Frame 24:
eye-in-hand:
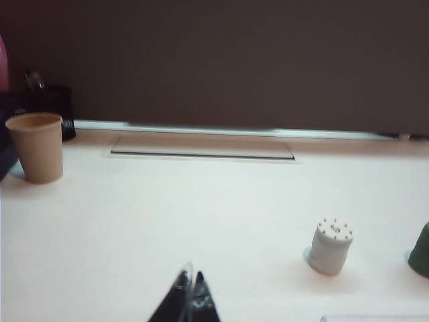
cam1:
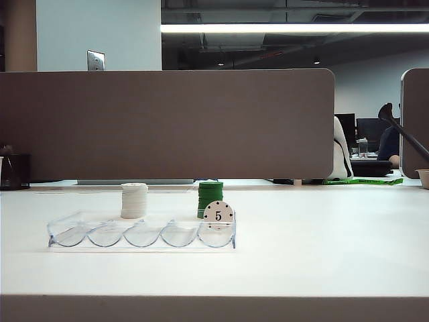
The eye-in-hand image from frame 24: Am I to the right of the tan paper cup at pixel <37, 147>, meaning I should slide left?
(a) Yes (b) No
(a) Yes
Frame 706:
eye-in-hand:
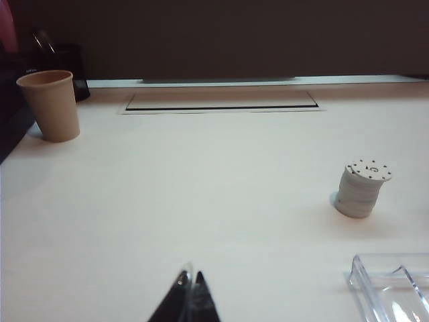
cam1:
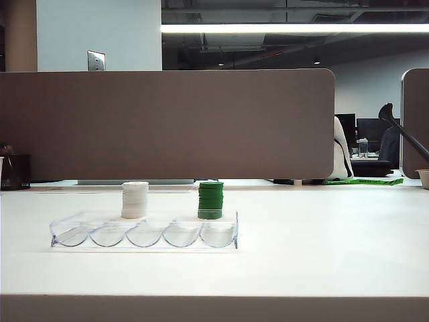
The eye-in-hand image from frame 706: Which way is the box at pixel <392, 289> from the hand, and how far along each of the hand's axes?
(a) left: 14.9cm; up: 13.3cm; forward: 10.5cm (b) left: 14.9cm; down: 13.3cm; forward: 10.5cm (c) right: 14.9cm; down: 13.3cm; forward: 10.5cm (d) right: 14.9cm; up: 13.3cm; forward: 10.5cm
(c) right: 14.9cm; down: 13.3cm; forward: 10.5cm
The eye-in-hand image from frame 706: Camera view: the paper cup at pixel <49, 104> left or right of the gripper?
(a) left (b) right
(a) left
